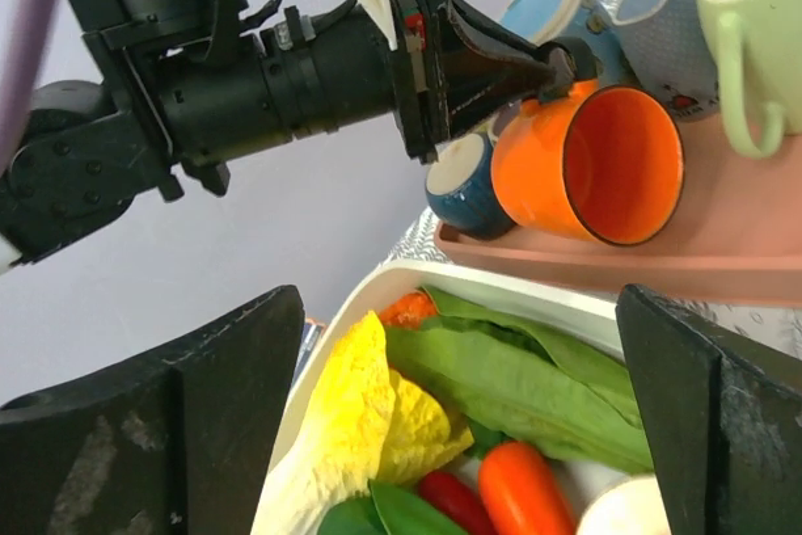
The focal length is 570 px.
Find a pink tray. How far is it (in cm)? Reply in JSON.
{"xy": [779, 236], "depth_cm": 31.7}
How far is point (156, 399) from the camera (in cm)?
8.0
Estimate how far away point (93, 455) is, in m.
0.066
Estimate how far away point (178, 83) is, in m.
0.254
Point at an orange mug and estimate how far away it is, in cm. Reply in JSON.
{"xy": [590, 158], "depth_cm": 37.4}
